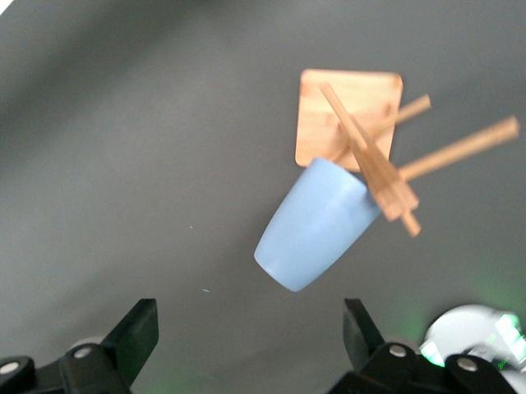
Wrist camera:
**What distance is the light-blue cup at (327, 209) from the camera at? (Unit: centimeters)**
Roughly 25.8 centimeters from the viewpoint.

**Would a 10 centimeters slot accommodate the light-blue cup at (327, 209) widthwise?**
Yes.

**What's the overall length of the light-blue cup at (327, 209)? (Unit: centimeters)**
My estimate is 10.7 centimeters.

